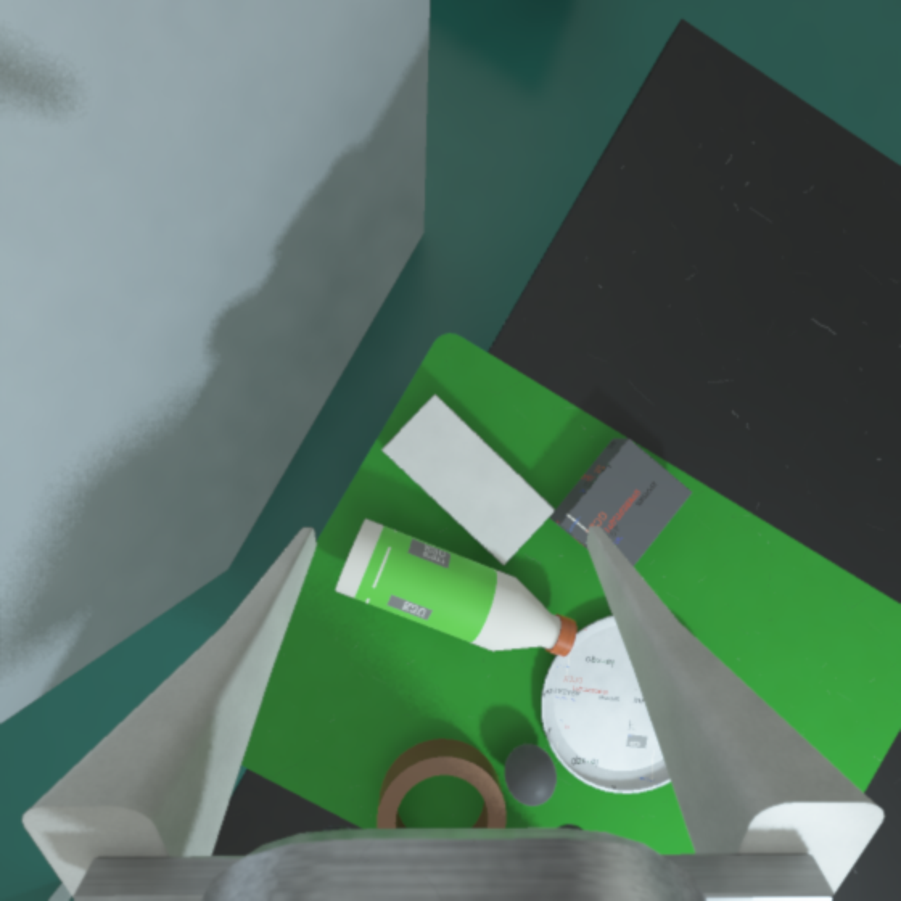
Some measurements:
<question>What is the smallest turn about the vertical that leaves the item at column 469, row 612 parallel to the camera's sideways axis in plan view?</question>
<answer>~22 deg</answer>
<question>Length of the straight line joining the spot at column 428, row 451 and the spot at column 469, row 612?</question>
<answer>~12.6 centimetres</answer>
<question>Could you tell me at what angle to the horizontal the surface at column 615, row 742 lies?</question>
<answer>~0 deg</answer>
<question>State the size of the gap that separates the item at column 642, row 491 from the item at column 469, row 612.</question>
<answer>~5.3 centimetres</answer>
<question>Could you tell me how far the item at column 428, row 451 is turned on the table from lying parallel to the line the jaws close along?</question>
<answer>~44 deg</answer>
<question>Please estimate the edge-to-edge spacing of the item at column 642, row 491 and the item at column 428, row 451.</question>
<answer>~0.8 centimetres</answer>
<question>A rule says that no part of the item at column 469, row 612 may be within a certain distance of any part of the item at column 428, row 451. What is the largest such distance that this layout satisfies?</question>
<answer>~0.6 centimetres</answer>
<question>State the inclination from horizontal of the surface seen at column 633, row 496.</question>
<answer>~0 deg</answer>
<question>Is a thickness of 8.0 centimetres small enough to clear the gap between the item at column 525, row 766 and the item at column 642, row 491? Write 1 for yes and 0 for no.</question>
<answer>1</answer>
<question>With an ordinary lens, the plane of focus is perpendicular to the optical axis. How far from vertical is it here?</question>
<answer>~86 deg</answer>
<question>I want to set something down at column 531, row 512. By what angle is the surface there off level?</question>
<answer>~0 deg</answer>
